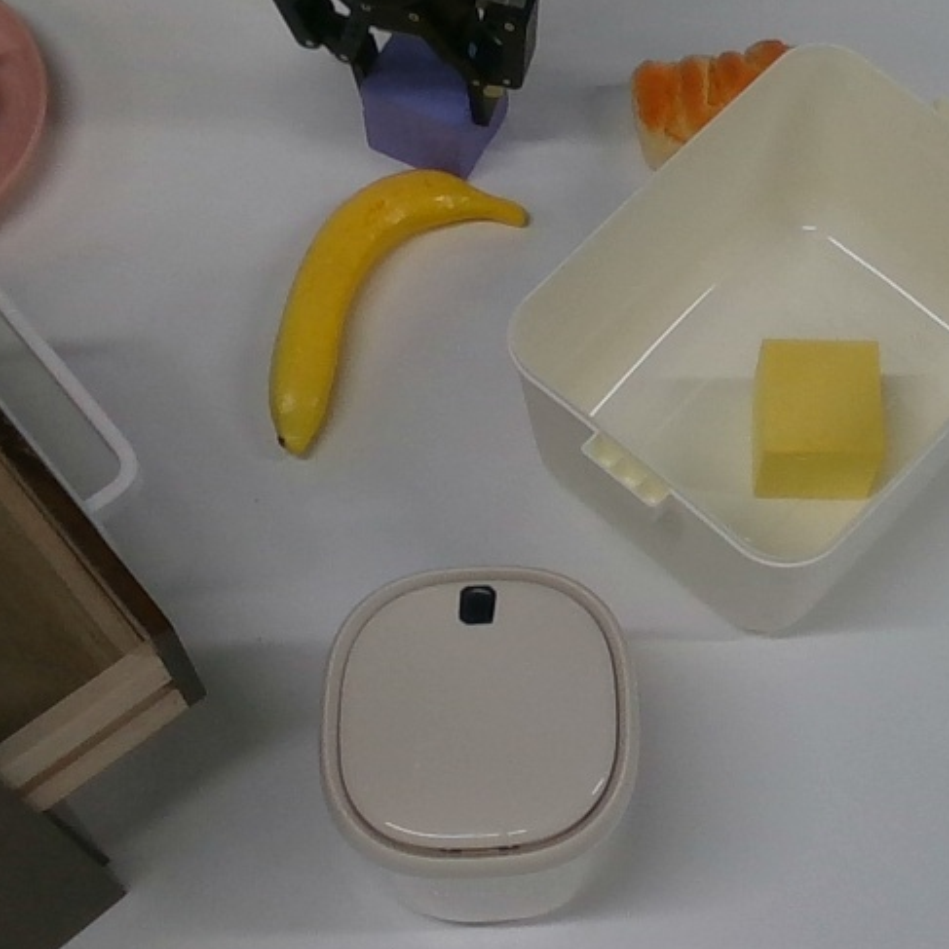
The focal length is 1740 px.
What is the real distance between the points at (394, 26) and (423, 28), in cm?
2.6
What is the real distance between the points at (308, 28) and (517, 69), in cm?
11.5
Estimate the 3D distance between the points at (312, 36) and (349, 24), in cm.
3.7
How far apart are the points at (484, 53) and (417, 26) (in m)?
0.050
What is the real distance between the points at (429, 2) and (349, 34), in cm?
5.7
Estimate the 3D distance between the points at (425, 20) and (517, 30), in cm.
4.6
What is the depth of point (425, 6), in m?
0.873
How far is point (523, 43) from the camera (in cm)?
88.5
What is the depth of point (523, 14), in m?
0.867
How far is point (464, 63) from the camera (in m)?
0.911
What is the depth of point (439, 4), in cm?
87.3
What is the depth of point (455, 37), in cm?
90.4
